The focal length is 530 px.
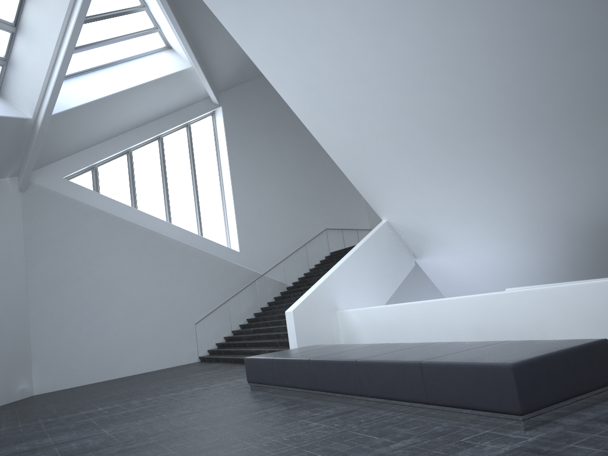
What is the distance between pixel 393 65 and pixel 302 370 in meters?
6.15

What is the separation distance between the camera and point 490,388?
473 cm

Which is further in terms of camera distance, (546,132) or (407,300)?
(407,300)

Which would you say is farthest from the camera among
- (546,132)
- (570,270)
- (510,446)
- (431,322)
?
(570,270)

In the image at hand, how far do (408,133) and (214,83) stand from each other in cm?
1035

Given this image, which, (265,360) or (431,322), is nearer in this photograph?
(265,360)

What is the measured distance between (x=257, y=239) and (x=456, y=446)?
55.1 feet

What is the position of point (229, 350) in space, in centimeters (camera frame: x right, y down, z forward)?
(-231, 379, 1635)

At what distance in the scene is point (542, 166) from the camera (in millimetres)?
10378

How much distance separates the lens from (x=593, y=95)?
8.22 meters

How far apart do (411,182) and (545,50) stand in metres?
6.21

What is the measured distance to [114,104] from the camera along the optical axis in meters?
15.9

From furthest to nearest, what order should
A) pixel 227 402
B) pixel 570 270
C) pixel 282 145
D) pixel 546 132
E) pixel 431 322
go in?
1. pixel 282 145
2. pixel 570 270
3. pixel 431 322
4. pixel 546 132
5. pixel 227 402

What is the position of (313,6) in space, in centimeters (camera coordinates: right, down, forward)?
(19, -426, 1015)

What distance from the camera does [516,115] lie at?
31.4ft

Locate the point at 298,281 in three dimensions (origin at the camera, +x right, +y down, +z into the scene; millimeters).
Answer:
(-203, 2137, 21172)

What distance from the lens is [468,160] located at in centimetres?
1161

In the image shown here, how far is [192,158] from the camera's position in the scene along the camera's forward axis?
20.0m

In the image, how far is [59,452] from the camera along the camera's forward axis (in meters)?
6.28

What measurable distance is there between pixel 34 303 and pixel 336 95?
9890 mm

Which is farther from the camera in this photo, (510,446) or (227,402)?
(227,402)

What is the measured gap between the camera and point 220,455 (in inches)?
200

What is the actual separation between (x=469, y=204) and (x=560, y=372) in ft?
29.0
